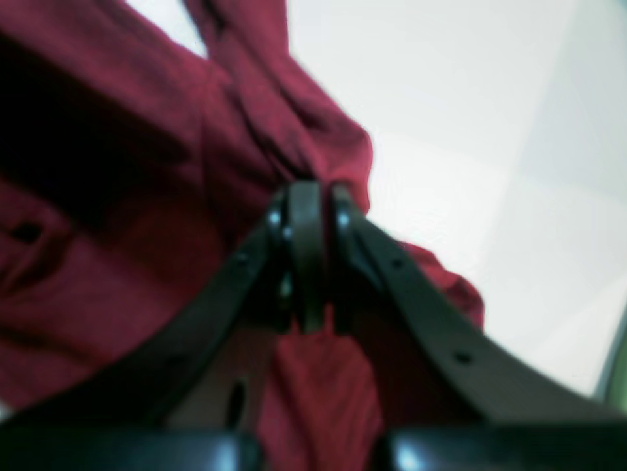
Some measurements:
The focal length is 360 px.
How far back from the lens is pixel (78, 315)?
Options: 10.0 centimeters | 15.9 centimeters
15.9 centimeters
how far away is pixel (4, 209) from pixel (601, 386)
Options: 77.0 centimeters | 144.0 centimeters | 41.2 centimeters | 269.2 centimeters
41.2 centimeters
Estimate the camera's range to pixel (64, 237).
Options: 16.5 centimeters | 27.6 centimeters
16.5 centimeters
